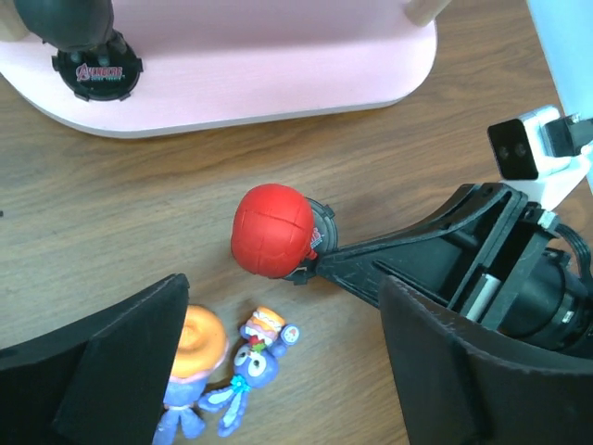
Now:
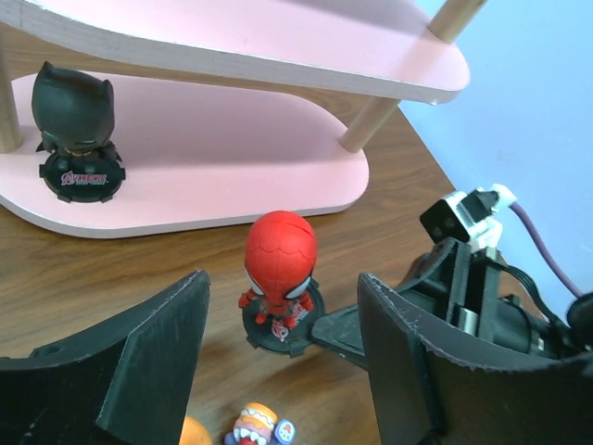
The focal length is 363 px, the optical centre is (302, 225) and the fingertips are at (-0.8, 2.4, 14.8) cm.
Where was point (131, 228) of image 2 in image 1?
[152, 129]
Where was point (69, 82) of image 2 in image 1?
out of view
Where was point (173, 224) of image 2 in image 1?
[197, 124]
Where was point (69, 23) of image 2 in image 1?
out of view
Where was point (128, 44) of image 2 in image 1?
out of view
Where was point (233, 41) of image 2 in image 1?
out of view
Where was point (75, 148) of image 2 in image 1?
[73, 49]
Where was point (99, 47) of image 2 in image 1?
out of view
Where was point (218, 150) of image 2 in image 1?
[249, 28]
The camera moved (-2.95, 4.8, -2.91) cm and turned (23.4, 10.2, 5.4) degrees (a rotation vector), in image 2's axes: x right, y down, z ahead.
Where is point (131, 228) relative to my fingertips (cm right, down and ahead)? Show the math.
In image 1: (152, 129)
Lens distortion: small
Corrected for the turn = (152, 129) rotated by (-23.4, -10.2, -5.4) degrees = (70, 297)
Disparity in y = 297 − 228 = 69 px
Pixels from centre = 297 − 225 = 72 px
Depth = (focal length × move down − pixels from centre × move ahead) ÷ disparity = (363 × 4.8 − 72 × (-2.91)) ÷ 69 = (1742.4 − (-209.52)) ÷ 69 = 1951.92 ÷ 69 = 28.3 cm
Right of the camera ≈ -13.5 cm
Down from the camera ≈ 0.2 cm
Offset = (right, down, depth) − fingertips = (-13.5, 0.2, 28.3) − (-0.8, 2.4, 14.8) = (-12.7, -2.2, 13.5) cm
Would the fingertips close on that exact spot? no
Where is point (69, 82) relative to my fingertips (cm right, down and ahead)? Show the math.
In image 1: out of view, so can't triangulate
Depth ≈ 21.0 cm
Right of the camera ≈ -13.7 cm
Down from the camera ≈ -8.4 cm
Offset = (right, down, depth) − fingertips = (-13.7, -8.4, 21.0) − (-0.8, 2.4, 14.8) = (-12.9, -10.8, 6.2) cm
Would the fingertips close on that exact spot? no
